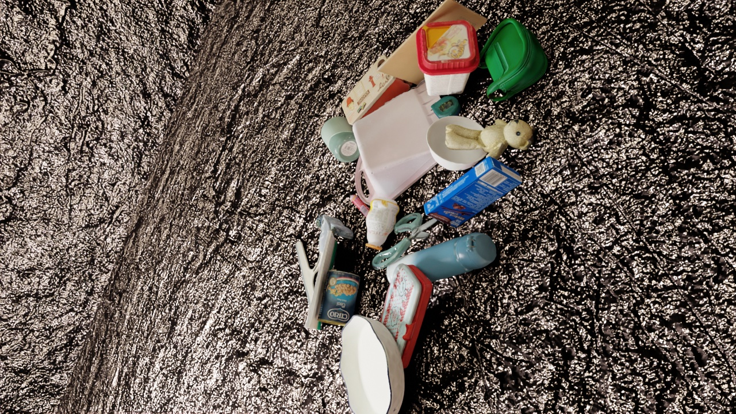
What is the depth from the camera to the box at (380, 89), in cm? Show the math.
Edge pixels: (349, 123), (399, 78)
Physical size parallel to the image plane: about 16.0 cm
Apparent size = sqrt((399 - 349)^2 + (123 - 78)^2) = 67 px
Focal length: about 530 px
Depth = focal length * physical size / apparent size = 530 * 16.0 / 67 = 126.6 cm
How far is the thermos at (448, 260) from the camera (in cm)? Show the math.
Edge pixels: (387, 278), (495, 245)
Physical size parallel to the image plane: about 20.4 cm
Apparent size = sqrt((495 - 387)^2 + (278 - 245)^2) = 113 px
Depth = focal length * physical size / apparent size = 530 * 20.4 / 113 = 95.7 cm
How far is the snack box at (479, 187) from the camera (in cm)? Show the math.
Edge pixels: (433, 218), (508, 166)
Physical size parallel to the image plane: about 16.0 cm
Apparent size = sqrt((508 - 433)^2 + (218 - 166)^2) = 91 px
Depth = focal length * physical size / apparent size = 530 * 16.0 / 91 = 93.2 cm
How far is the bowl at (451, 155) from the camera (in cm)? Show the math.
Edge pixels: (430, 153), (486, 153)
Physical size parallel to the image plane: about 10.6 cm
Apparent size = 486 - 430 = 56 px
Depth = focal length * physical size / apparent size = 530 * 10.6 / 56 = 100.3 cm
